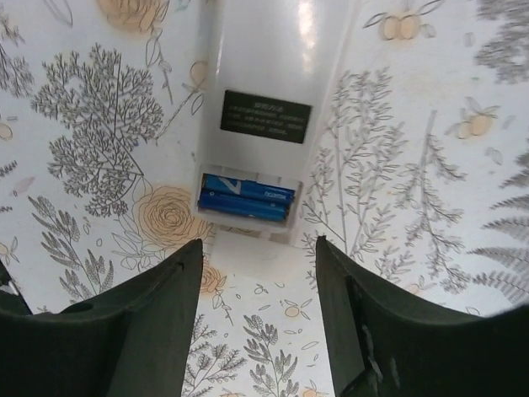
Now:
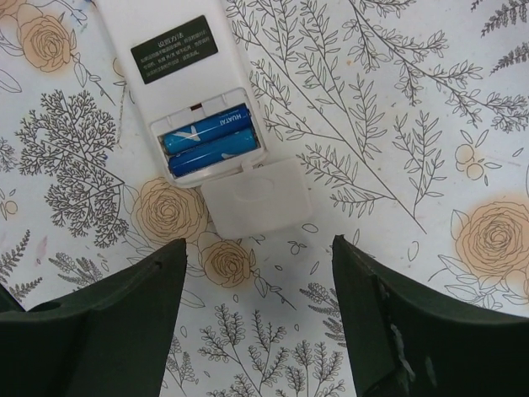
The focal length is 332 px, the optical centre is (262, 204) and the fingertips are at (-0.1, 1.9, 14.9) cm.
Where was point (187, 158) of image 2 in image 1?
[218, 200]
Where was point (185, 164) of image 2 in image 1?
[214, 203]
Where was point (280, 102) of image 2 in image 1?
[320, 190]
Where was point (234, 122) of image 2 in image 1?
[276, 198]
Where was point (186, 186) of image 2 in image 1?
[203, 218]
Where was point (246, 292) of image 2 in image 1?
[202, 300]
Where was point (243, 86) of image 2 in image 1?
[303, 181]
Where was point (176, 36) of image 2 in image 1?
[276, 107]
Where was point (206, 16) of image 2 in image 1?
[314, 108]
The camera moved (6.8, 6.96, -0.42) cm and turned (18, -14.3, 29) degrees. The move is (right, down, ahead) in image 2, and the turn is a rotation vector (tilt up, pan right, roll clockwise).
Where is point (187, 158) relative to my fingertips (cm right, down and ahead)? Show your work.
In image 1: (218, 200)
Lens distortion: small
Corrected for the turn = (218, 200) rotated by (-18, 14.3, -29) degrees = (329, 305)
Disparity in y = 305 - 158 = 147 px
Pixels from centre = 305 - 204 = 101 px
Depth = (focal length · move down - pixels from centre · move ahead) / disparity = (332 · 6.96 - 101 · (-0.42)) / 147 = (2310.72 - (-42.42)) / 147 = 2353.14 / 147 = 16.0 cm
Right of the camera = (x - centre x) · depth / focal length = (187 - 262) · 16.0 / 332 = -3.6 cm
Down from the camera = (y - centre y) · depth / focal length = (158 - 204) · 16.0 / 332 = -2.2 cm
From the fingertips = (right, down, depth) - fingertips = (-3.6, -2.2, 16.0) - (-0.1, 1.9, 14.9) = (-3.5, -4.1, 1.1) cm
Between the fingers? no
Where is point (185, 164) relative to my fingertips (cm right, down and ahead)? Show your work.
In image 1: (214, 203)
Lens distortion: small
Corrected for the turn = (214, 203) rotated by (-18, 14.3, -29) degrees = (327, 310)
Disparity in y = 310 - 164 = 146 px
Pixels from centre = 310 - 204 = 106 px
Depth = (focal length · move down - pixels from centre · move ahead) / disparity = (332 · 6.96 - 106 · (-0.42)) / 146 = (2310.72 - (-44.52)) / 146 = 2355.24 / 146 = 16.1 cm
Right of the camera = (x - centre x) · depth / focal length = (185 - 262) · 16.1 / 332 = -3.7 cm
Down from the camera = (y - centre y) · depth / focal length = (164 - 204) · 16.1 / 332 = -1.9 cm
From the fingertips = (right, down, depth) - fingertips = (-3.7, -1.9, 16.1) - (-0.1, 1.9, 14.9) = (-3.6, -3.8, 1.2) cm
Between the fingers? no
